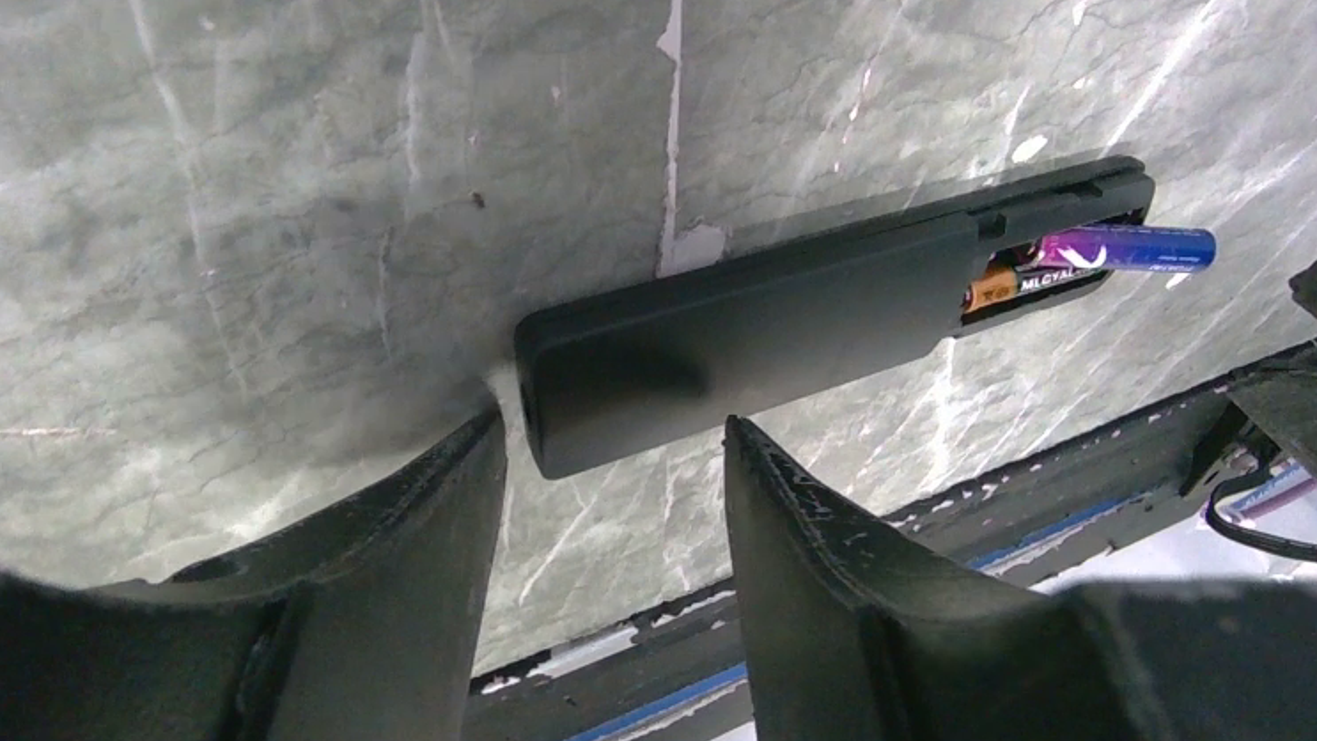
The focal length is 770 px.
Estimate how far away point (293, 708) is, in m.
0.059
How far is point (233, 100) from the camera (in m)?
0.094
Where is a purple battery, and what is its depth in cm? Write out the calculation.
Pixel: (1091, 247)
Edges: (1038, 243), (1215, 251)
Apparent size = √((1215 − 1038)² + (251 − 243)²) = 177 px
Real size ≈ 4.0 cm
Distance from the camera = focal length × real size ÷ apparent size = 770 × 4.0 ÷ 177 = 17.4 cm
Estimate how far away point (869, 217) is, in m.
0.156
